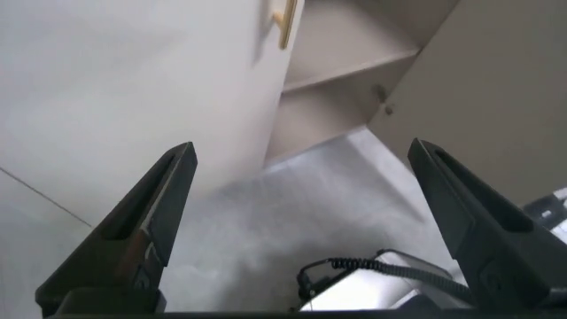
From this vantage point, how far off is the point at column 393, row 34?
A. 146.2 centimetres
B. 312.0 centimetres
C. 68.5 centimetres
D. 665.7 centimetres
C
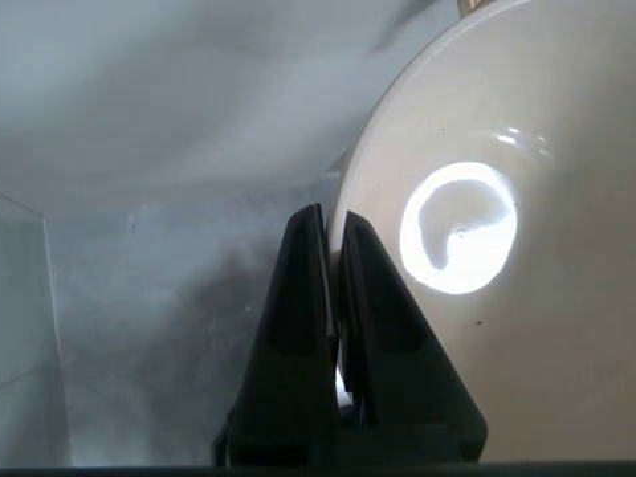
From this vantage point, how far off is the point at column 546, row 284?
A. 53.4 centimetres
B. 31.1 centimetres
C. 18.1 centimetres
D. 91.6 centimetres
C
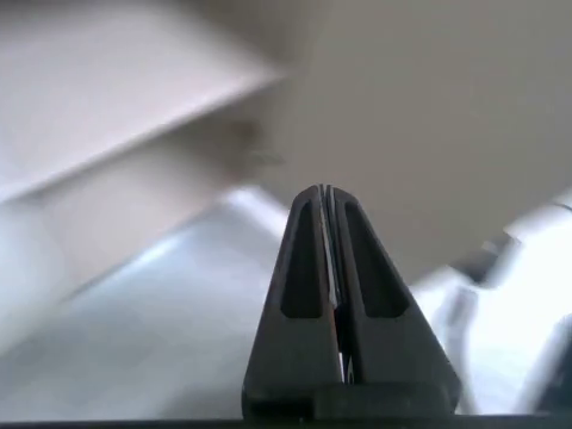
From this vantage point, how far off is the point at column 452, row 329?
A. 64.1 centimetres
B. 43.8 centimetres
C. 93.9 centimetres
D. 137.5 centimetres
C
